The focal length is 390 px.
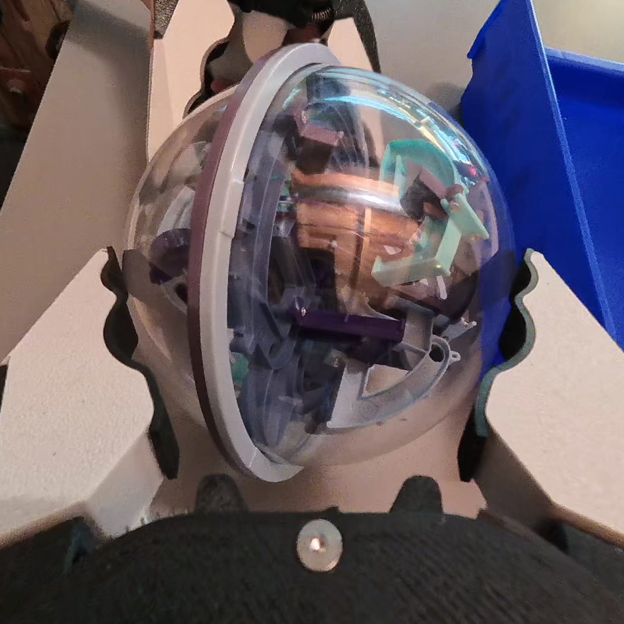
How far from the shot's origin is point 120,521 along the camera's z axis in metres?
0.069

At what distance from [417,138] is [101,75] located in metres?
0.269

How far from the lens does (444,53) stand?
339mm

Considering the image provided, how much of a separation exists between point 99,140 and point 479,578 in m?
0.303

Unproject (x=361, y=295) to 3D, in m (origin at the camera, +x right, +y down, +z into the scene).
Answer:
(0.014, -0.006, 0.109)

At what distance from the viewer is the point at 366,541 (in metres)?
0.053

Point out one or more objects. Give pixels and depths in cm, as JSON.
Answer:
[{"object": "maze ball", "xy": [321, 258], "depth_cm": 10.7}]

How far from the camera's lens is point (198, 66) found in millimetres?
168

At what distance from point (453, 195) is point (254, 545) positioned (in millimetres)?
102

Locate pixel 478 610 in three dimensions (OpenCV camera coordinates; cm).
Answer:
(1.9, 3.3, 4.8)

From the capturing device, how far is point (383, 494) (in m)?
0.230

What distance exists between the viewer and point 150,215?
11.7cm

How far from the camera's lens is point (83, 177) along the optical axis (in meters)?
0.249

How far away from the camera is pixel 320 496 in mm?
224
